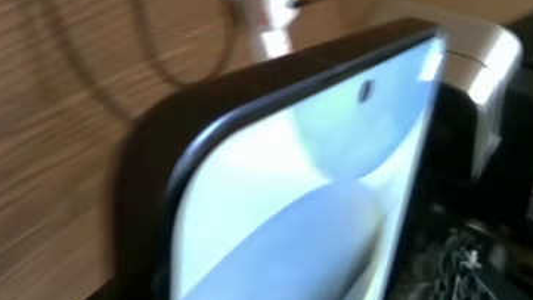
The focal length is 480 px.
estimated depth of the phone: 5 cm
Vertical end effector aim correction toward the phone (wrist cam): up
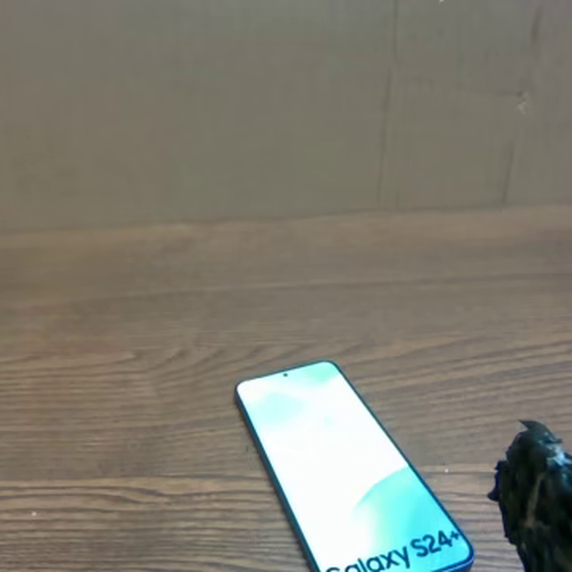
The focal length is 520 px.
estimated depth of the phone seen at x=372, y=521: 26 cm
Vertical end effector aim correction toward the phone (wrist cam): down
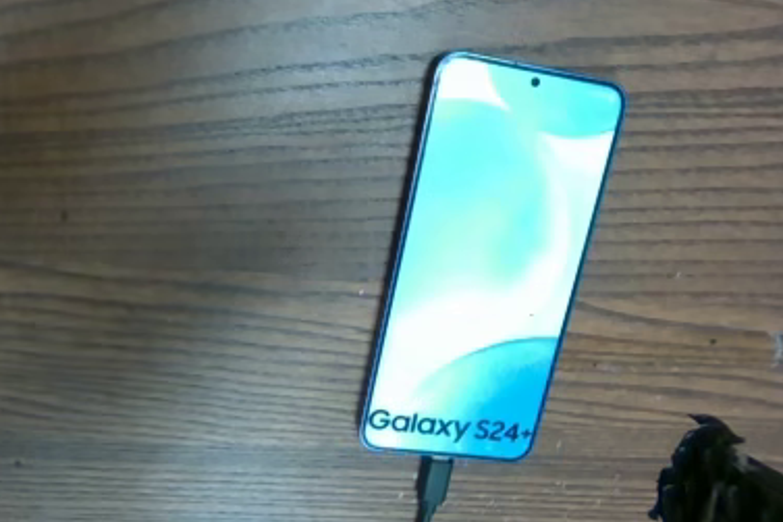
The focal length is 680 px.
estimated depth of the phone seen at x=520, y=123: 25 cm
